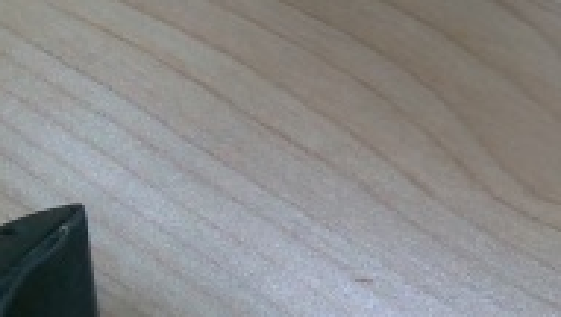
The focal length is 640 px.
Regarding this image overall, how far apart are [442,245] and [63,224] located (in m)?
0.058

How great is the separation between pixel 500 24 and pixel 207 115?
60 millimetres

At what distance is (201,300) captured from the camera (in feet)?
0.331

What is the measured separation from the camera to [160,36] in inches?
4.99

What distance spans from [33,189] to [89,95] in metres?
0.020

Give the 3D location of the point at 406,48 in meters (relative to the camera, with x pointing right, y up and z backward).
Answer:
(0.025, 0.021, -0.123)

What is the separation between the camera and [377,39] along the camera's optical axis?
0.124 m

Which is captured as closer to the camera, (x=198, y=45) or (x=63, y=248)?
(x=63, y=248)

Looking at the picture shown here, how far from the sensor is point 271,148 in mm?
114

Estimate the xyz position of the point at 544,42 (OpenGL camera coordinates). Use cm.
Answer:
(5.2, 2.3, -12.2)

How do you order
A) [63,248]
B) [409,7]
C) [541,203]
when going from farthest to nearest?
[409,7] > [541,203] > [63,248]

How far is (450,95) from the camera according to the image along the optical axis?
4.61 inches

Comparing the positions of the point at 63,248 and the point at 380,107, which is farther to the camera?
the point at 380,107

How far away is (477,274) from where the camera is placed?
0.329 feet

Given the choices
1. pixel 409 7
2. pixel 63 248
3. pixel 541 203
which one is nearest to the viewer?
pixel 63 248

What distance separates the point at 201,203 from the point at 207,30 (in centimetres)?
3.7

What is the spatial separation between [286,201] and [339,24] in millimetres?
39

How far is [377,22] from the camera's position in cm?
12.6

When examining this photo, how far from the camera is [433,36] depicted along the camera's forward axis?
0.124m

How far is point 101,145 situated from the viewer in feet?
0.380

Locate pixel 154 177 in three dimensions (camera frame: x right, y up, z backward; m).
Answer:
(-0.021, -0.003, -0.112)

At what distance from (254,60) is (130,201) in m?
0.035

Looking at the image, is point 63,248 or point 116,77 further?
point 116,77
